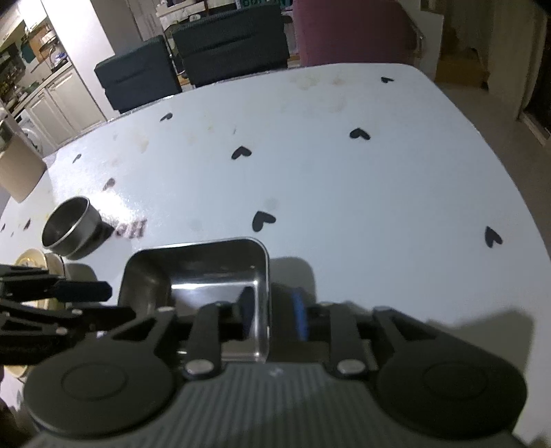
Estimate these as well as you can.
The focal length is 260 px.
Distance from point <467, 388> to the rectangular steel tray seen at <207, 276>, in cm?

18.7 centimeters.

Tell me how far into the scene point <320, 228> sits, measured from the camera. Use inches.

9.4 inches.

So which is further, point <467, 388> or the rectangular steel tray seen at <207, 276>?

The rectangular steel tray seen at <207, 276>.

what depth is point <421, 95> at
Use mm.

338 millimeters.

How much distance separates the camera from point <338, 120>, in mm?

321 millimeters.

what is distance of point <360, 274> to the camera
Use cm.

21.1 centimeters.

